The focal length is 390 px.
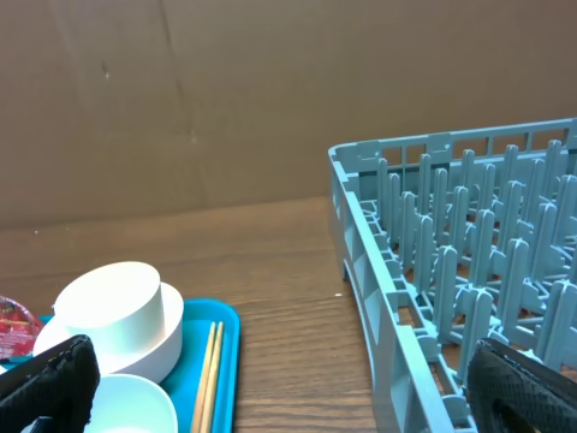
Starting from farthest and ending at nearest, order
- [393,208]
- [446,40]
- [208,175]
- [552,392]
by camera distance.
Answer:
[208,175] → [446,40] → [393,208] → [552,392]

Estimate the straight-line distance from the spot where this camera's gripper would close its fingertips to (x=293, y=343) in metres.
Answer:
0.267

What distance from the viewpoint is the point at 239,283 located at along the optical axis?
1.459ft

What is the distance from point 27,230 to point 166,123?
31.4 cm

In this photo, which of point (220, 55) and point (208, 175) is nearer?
point (220, 55)

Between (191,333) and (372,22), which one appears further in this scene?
(372,22)

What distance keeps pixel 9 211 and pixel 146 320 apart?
1.743 feet

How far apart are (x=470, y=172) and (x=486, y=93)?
0.162 metres

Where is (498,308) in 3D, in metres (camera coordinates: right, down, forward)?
(0.174, 0.076, 0.326)

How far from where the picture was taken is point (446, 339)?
330mm

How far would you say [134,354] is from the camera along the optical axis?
0.283 meters

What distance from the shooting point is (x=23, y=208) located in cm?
64.9

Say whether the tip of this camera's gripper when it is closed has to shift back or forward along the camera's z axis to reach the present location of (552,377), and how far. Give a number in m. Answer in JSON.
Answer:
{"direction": "back", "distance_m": 0.023}

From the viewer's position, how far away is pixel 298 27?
20.66 inches

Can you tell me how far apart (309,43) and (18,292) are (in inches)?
19.61

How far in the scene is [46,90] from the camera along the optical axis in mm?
558

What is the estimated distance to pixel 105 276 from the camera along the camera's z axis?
31.4cm

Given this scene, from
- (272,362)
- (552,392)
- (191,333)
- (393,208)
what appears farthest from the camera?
(393,208)

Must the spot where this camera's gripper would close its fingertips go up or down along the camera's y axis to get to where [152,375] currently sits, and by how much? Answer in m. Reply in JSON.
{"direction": "down", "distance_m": 0.088}

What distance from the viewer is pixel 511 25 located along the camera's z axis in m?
0.529

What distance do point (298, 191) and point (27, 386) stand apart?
57.4cm

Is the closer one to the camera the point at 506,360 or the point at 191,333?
the point at 506,360

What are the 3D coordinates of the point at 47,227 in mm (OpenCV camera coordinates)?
(-408, 19, 649)

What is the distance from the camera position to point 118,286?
0.985 feet

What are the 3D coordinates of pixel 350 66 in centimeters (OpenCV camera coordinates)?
(8.7, -21.1, 55.0)

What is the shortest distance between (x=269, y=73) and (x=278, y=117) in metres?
0.063

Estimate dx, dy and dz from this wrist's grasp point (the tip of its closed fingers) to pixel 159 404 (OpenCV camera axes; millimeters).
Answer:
(-83, 89, 159)
